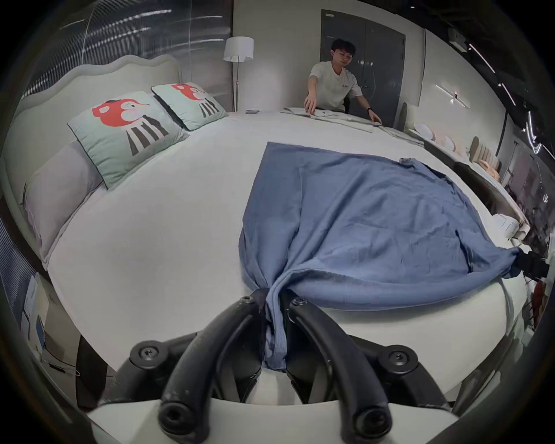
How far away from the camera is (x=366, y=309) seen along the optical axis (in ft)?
0.429

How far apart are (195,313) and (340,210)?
0.237 m

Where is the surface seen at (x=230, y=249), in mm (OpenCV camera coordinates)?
(-59, 35, 199)

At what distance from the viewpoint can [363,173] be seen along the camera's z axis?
326 millimetres

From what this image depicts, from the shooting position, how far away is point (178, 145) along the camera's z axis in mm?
511

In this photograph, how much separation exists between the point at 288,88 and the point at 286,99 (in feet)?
0.604

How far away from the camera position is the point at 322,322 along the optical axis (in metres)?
0.068

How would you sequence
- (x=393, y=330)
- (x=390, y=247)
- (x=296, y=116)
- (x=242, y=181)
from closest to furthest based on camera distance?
(x=393, y=330) → (x=390, y=247) → (x=242, y=181) → (x=296, y=116)

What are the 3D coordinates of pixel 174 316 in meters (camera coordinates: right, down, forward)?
(-0.111, 0.102, 0.134)

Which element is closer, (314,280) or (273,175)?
(314,280)

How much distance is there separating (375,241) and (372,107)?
119.36 inches

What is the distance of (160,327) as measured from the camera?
0.122 meters

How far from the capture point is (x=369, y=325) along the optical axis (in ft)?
0.427

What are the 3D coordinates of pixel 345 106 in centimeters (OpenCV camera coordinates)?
(69.6, -118.9, 133.4)

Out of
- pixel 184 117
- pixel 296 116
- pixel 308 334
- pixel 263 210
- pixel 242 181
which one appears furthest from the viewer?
pixel 296 116

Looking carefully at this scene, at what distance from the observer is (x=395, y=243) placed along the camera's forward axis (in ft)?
0.617

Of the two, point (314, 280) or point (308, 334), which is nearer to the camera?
point (308, 334)

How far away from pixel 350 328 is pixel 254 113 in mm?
1232

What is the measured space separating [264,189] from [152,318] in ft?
0.840

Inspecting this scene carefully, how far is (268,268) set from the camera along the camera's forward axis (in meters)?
0.167

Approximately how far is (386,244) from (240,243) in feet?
0.633

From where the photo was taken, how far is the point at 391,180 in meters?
0.321
